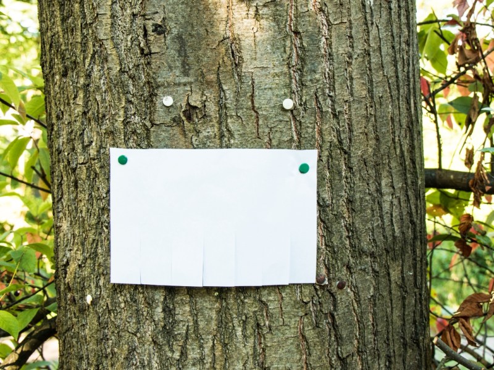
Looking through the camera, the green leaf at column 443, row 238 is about 90.6 centimeters away.
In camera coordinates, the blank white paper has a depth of 63.4 centimeters.
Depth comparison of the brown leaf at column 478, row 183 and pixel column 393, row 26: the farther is the brown leaf at column 478, row 183.
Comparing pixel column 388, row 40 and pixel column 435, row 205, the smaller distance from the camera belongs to pixel column 388, row 40.
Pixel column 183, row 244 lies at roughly 63.7 centimeters from the camera.
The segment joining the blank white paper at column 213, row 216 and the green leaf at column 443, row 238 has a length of 39.7 centimeters.
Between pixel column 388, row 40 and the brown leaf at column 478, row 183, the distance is 25.3 centimeters.
